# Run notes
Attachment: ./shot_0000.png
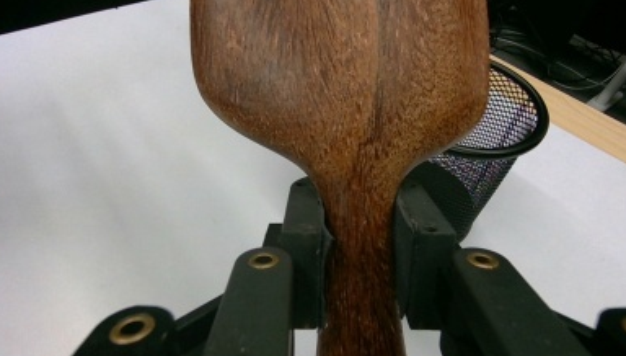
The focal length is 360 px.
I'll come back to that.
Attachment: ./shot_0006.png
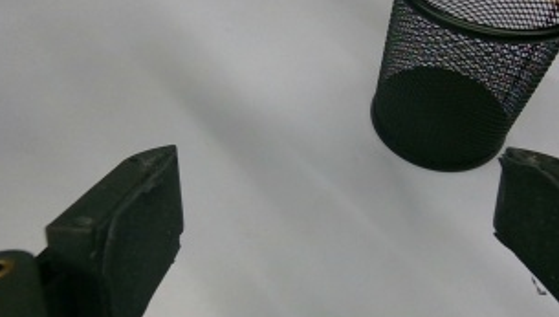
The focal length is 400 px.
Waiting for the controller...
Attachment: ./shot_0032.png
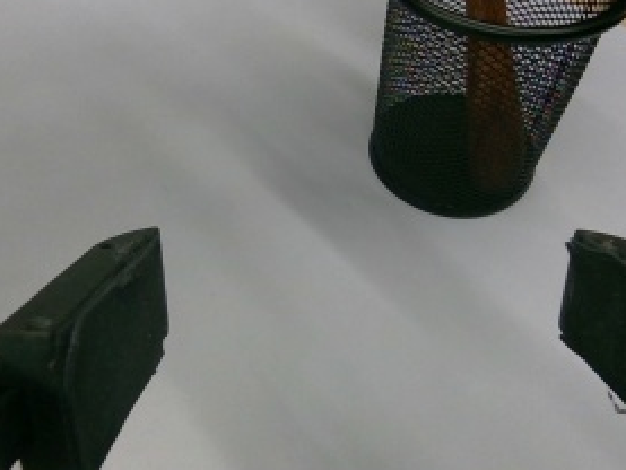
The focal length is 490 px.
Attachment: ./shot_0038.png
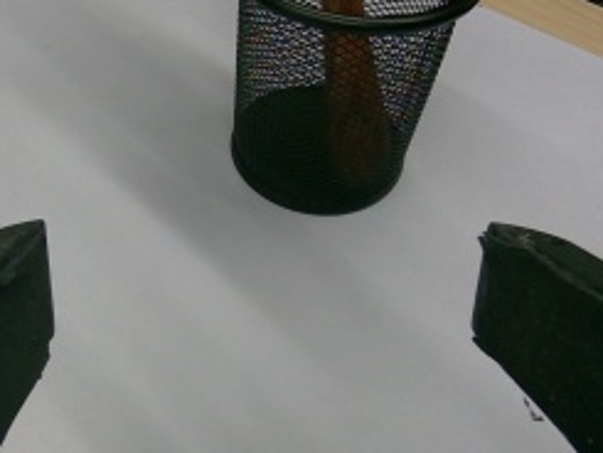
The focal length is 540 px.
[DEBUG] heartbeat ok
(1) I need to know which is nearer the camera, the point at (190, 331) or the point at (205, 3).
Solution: the point at (190, 331)
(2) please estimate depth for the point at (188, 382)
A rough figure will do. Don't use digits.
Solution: one hundred eighty-nine millimetres
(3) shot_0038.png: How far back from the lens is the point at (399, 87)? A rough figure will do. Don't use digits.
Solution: one hundred ninety-six millimetres
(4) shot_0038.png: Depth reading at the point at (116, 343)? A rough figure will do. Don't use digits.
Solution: one hundred ninety-three millimetres
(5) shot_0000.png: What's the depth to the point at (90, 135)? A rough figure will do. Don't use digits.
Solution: two hundred ninety-five millimetres
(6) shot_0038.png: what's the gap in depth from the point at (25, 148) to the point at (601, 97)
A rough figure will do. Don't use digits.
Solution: sixty-nine millimetres
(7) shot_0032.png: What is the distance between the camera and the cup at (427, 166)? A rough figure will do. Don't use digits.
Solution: two hundred thirteen millimetres
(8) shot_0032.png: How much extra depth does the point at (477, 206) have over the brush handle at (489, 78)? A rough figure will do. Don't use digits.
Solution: fifty-seven millimetres
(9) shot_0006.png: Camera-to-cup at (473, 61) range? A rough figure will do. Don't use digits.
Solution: one hundred sixty-one millimetres
